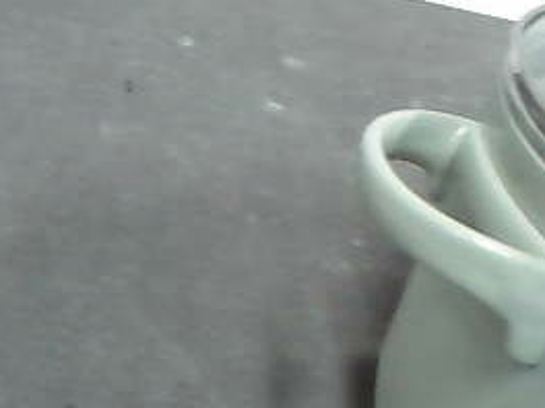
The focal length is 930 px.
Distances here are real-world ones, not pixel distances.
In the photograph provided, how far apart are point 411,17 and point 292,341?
1.461 feet

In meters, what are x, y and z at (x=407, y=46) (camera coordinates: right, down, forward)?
(0.097, -0.113, 0.675)

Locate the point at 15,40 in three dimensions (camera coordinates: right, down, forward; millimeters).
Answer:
(-135, -86, 532)

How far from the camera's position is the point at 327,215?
44.1 centimetres

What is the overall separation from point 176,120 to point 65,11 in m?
0.14

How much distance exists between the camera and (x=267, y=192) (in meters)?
0.45

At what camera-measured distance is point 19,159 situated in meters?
0.42

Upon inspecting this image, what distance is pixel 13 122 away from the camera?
0.45 metres

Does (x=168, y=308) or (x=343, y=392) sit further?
(x=168, y=308)

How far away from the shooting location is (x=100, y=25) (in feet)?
1.89

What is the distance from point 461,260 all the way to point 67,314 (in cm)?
18.9

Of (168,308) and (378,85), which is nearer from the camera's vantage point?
(168,308)

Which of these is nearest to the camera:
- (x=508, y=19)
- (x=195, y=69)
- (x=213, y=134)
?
(x=213, y=134)

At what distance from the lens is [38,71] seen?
505 mm

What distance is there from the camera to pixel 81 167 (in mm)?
430

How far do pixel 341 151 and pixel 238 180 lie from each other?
76mm

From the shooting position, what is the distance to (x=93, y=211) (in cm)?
40.1

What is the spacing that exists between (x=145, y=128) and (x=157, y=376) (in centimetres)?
18.5

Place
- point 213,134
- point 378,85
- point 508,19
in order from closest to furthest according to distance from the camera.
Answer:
point 213,134 → point 378,85 → point 508,19

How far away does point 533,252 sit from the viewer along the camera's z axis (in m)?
0.19

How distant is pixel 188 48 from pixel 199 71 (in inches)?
1.17

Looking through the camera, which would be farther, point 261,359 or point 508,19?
point 508,19

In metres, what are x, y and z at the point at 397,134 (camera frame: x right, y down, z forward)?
(0.031, -0.017, 0.231)
